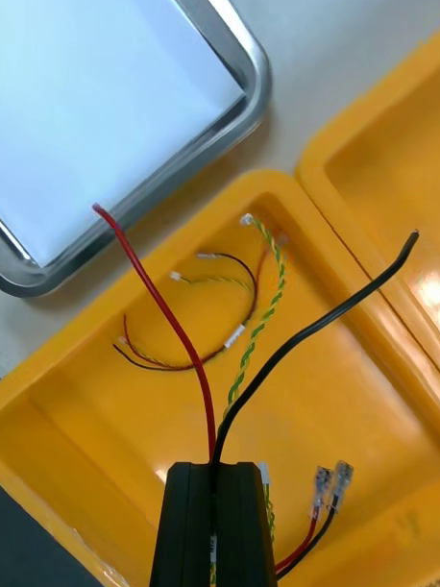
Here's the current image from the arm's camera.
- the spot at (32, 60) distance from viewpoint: 28 cm.
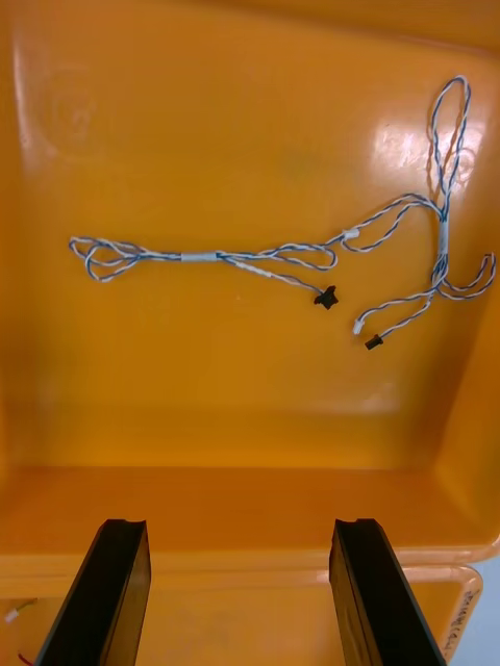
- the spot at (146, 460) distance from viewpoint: 28 cm.
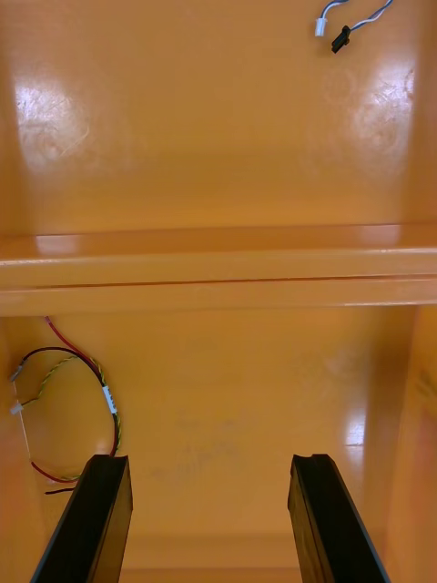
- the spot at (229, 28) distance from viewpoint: 21 cm.
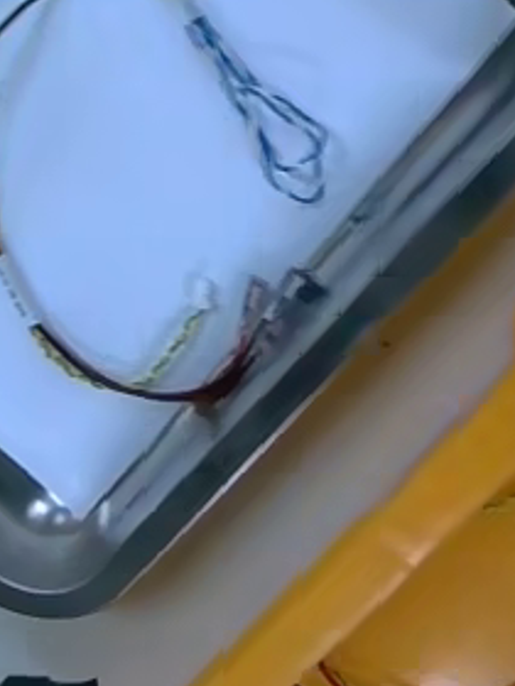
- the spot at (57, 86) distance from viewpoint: 28 cm.
